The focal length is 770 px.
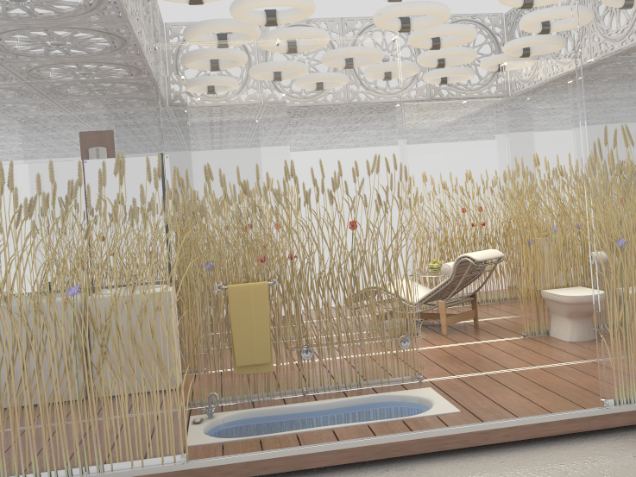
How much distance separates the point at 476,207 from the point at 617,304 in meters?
5.11

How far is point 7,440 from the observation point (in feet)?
13.7

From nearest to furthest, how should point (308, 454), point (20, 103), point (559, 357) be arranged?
point (20, 103) → point (308, 454) → point (559, 357)

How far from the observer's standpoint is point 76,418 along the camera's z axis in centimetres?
420

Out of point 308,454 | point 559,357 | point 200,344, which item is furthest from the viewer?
point 559,357

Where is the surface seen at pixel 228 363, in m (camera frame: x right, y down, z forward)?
(-0.64, 0.89, 5.55)

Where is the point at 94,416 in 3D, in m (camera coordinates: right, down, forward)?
(-1.20, 0.95, 4.21)

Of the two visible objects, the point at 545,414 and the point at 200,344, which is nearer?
the point at 545,414

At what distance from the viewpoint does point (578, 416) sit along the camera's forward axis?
4600 mm

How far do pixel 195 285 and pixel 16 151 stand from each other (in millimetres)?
1747

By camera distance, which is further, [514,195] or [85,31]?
[514,195]

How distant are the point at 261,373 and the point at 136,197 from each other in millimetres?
1910

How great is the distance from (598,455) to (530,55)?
5.83 m

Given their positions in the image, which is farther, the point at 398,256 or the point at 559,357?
the point at 559,357

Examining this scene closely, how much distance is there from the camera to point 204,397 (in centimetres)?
553

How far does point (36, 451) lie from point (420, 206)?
6.23 m

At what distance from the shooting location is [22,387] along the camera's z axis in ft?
13.7

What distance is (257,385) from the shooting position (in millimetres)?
5579

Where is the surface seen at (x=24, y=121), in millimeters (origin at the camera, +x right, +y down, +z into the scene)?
(-1556, -625, 4129)

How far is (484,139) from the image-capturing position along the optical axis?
963 centimetres

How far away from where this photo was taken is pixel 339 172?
5.62m

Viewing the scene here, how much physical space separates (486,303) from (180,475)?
6.14 m

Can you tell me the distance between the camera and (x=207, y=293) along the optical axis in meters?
5.52
